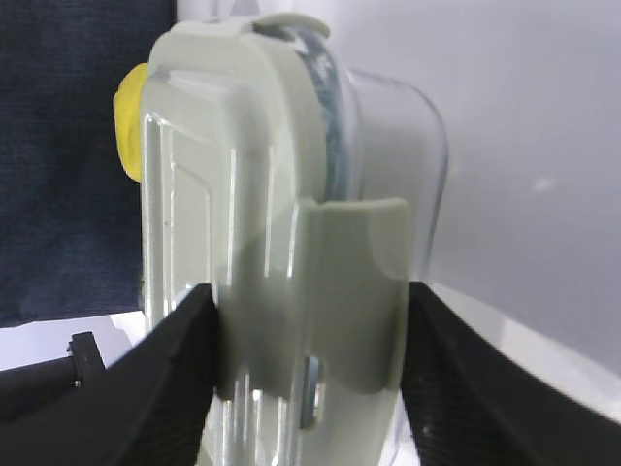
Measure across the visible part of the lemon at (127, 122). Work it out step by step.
True size ≈ 5.6 cm
Edge pixels: (125, 172), (131, 69)
Size in the image = √((131 − 125)² + (172 − 69)²) = 103 px
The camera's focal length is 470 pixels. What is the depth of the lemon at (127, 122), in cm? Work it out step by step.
Distance from the camera = focal length × true size / size in the image = 470 × 5.6 / 103 = 25.6 cm
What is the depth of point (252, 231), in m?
0.098
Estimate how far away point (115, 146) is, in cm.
28.5
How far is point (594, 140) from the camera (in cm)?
9.8
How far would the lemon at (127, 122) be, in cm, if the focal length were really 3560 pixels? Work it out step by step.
Distance from the camera = focal length × true size / size in the image = 3560 × 5.6 / 103 = 193.6 cm
